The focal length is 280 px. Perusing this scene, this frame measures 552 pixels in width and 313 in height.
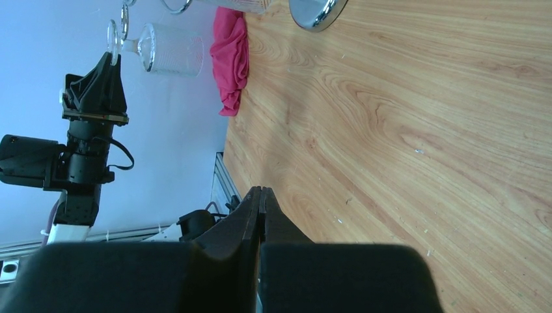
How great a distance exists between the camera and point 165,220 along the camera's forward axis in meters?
0.972

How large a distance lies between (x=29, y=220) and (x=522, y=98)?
42.27 inches

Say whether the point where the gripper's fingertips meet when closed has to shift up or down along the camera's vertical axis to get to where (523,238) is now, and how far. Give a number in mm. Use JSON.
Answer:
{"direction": "down", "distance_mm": 40}

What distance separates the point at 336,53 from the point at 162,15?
0.498 meters

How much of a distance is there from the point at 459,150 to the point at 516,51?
8.1 centimetres

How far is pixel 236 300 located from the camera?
0.061 m

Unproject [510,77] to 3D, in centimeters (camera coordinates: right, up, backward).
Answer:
(17.4, 5.6, -20.3)

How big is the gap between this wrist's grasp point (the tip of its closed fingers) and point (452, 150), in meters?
0.189

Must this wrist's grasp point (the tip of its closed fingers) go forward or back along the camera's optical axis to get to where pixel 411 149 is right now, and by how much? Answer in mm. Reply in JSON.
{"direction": "forward", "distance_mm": 131}

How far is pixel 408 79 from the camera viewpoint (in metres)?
0.280

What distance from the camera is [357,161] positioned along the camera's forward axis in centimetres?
34.7

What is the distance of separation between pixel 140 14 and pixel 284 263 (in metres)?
0.775

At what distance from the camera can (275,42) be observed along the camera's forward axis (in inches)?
21.28

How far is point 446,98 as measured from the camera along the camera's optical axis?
0.809 ft

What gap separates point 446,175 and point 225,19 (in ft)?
1.960

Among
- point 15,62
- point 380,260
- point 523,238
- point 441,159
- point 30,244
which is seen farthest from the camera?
point 30,244

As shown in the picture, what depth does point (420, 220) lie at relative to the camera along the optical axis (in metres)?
0.272

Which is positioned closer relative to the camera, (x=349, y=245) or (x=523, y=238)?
(x=349, y=245)

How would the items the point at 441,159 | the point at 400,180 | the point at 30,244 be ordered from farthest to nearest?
the point at 30,244 → the point at 400,180 → the point at 441,159

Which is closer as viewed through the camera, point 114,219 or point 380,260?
point 380,260

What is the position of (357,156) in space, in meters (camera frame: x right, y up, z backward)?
(0.104, -0.002, -0.346)

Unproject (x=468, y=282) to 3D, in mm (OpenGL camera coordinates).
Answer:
(164, -107, -233)

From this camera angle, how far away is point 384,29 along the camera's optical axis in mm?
305

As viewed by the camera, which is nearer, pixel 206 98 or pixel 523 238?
pixel 523 238

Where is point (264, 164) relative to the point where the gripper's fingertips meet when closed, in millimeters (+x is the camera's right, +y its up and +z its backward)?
(-13, -1, -445)

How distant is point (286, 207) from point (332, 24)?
1.021ft

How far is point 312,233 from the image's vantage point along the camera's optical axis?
440mm
